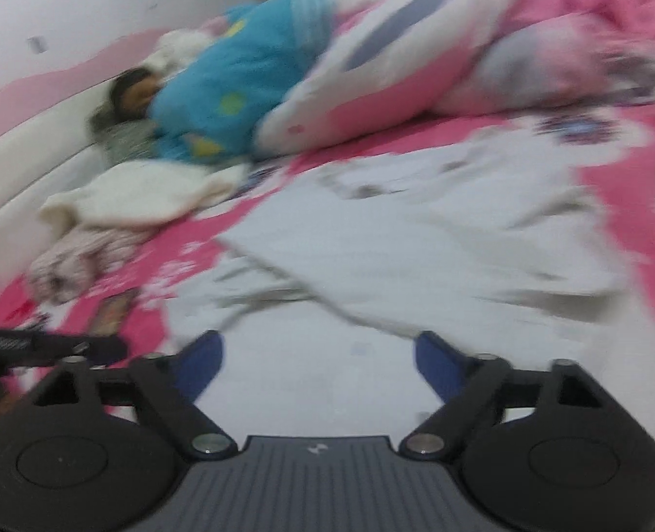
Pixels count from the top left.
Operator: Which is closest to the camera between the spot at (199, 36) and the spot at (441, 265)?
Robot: the spot at (441, 265)
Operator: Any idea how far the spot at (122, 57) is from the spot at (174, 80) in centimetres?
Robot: 76.6cm
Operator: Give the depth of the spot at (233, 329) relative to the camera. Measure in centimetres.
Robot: 32.5cm
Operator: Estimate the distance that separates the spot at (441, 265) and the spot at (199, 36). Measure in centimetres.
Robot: 115.9cm
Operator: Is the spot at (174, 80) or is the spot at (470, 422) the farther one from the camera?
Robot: the spot at (174, 80)
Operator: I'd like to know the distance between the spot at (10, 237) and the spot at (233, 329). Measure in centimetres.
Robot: 95.1cm
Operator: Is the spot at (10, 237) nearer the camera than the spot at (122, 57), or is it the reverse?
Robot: the spot at (10, 237)
